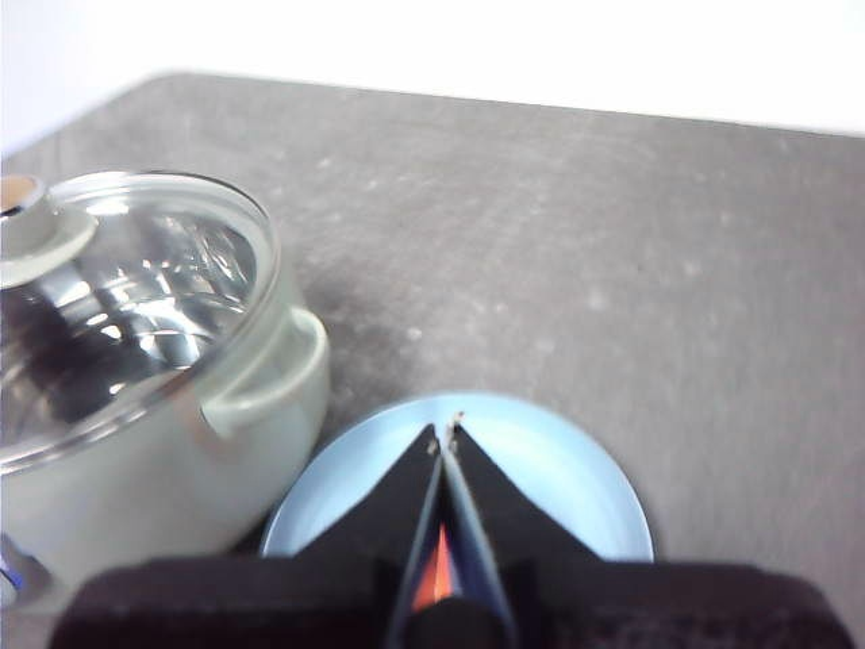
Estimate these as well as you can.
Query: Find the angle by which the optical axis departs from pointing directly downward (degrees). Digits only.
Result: 47
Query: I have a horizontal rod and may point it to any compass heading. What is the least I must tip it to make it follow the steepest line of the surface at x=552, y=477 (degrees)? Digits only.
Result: 21
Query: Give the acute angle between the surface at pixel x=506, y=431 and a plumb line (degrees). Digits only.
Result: 50
